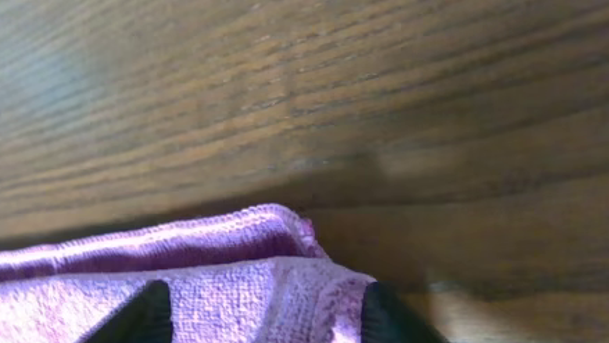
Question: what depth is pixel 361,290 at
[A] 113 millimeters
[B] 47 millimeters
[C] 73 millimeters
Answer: [A] 113 millimeters

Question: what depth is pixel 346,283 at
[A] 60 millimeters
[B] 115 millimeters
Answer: [B] 115 millimeters

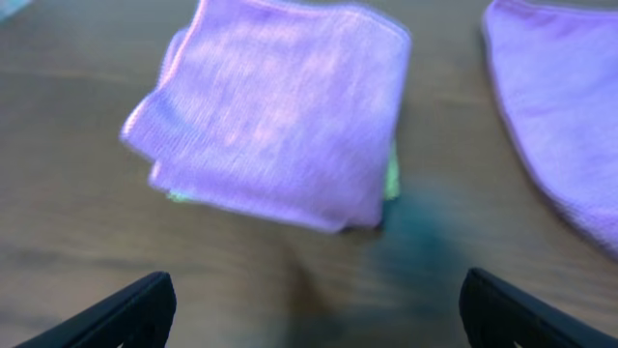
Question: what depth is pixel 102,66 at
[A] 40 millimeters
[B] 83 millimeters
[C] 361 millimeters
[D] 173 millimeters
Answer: [C] 361 millimeters

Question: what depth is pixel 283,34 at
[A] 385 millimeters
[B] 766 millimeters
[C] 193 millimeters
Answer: [C] 193 millimeters

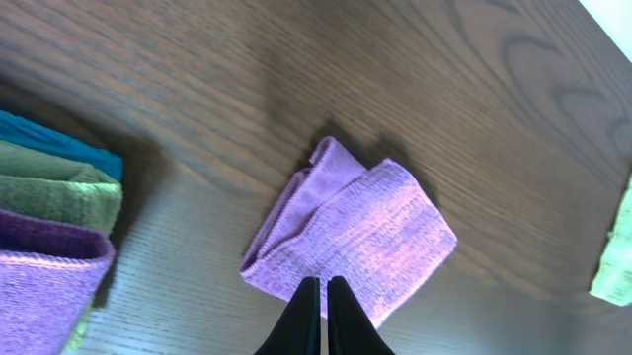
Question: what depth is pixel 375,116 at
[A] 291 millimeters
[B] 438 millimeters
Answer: [A] 291 millimeters

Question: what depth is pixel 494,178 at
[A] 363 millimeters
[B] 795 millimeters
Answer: [A] 363 millimeters

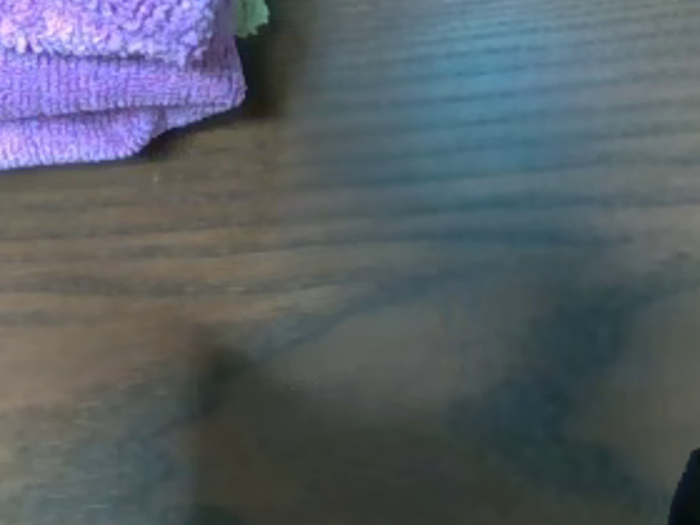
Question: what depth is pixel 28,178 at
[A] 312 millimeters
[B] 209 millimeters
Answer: [B] 209 millimeters

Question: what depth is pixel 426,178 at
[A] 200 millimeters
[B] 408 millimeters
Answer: [A] 200 millimeters

